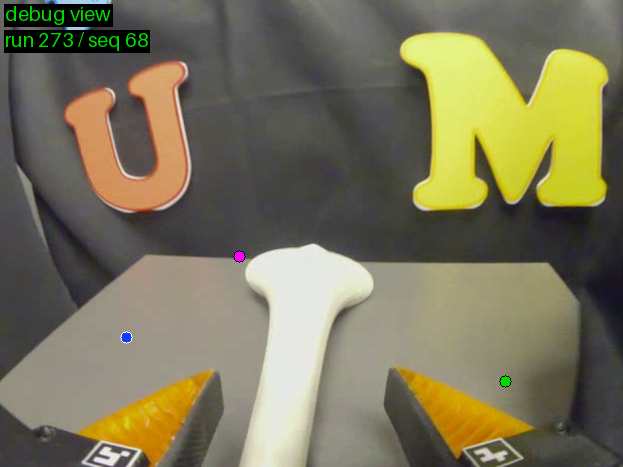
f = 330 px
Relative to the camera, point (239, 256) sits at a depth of 54.7 centimeters.
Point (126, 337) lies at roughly 23.9 centimeters from the camera.
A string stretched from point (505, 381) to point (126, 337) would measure 30.3 centimeters.
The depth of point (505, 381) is 16.6 centimeters.
